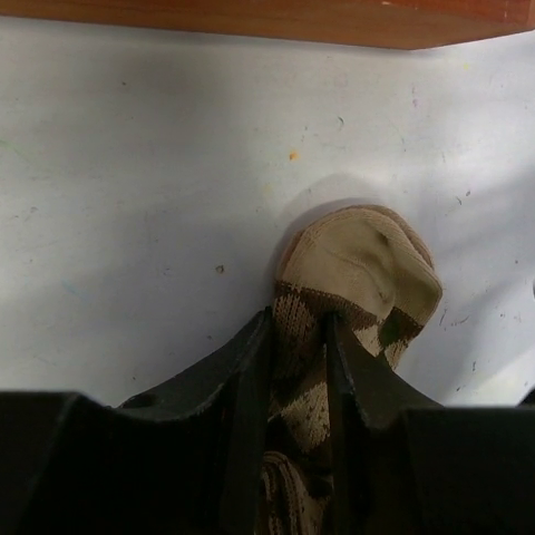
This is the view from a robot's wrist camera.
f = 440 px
Is the target, the orange wooden divider tray seen at [409, 25], left or right of where the fingers are?
The orange wooden divider tray seen at [409, 25]? right.

After going 2 centimeters forward, am I still short of the orange wooden divider tray seen at [409, 25]?
Yes

